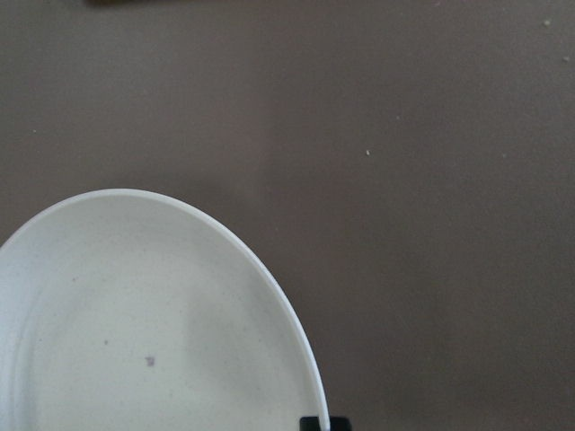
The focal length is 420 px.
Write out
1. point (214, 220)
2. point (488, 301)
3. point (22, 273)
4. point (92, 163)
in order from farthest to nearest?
point (92, 163) > point (22, 273) > point (214, 220) > point (488, 301)

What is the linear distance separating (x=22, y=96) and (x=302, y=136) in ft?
0.704

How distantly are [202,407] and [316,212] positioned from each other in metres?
0.103

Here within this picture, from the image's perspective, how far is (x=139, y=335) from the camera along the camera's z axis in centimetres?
20.5

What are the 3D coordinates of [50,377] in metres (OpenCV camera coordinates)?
(-0.128, 0.088, 0.223)

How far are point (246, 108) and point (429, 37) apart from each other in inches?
3.73

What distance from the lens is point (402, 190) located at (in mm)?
181

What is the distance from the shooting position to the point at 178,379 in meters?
0.195

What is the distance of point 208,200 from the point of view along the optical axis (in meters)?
0.217

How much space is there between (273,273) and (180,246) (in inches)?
1.79

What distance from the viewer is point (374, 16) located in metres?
0.202

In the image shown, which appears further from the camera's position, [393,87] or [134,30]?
[134,30]

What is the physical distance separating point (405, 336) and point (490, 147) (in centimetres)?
8.5

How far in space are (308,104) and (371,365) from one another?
0.124m

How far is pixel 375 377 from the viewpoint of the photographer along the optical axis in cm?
17.1

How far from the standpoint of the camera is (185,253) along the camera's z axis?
19.4 centimetres

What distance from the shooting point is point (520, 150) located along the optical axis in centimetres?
16.7

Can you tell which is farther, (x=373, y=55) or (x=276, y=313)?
(x=373, y=55)

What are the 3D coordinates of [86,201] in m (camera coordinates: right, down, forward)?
(-0.096, -0.006, 0.197)

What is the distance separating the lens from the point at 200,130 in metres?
0.227

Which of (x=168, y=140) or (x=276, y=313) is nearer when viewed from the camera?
(x=276, y=313)

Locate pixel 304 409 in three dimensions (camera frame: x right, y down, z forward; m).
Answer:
(0.006, 0.079, 0.167)

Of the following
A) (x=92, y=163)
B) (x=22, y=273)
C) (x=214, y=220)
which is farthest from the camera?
(x=92, y=163)
